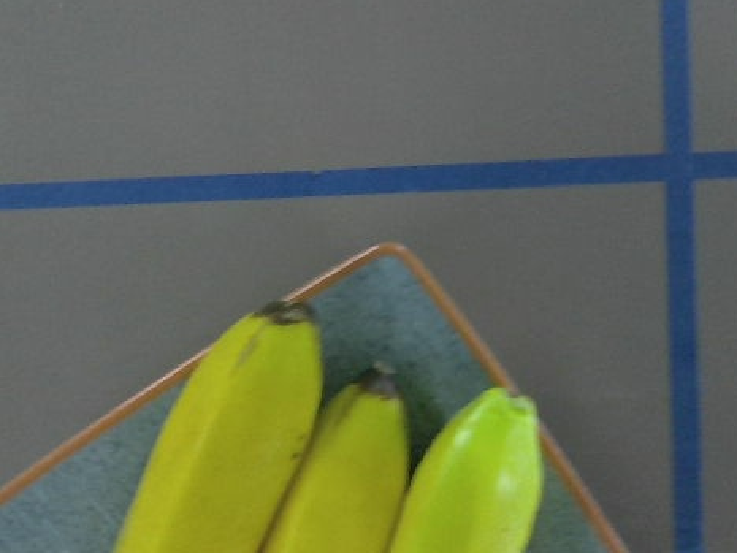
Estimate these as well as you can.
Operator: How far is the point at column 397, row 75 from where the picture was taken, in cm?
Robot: 28.4 cm
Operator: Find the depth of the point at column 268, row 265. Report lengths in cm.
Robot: 28.3 cm
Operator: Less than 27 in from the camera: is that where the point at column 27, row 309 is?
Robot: Yep
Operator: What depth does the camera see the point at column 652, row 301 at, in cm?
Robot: 27.2 cm
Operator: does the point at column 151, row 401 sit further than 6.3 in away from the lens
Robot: Yep
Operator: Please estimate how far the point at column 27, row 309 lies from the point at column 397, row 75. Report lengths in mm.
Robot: 171 mm
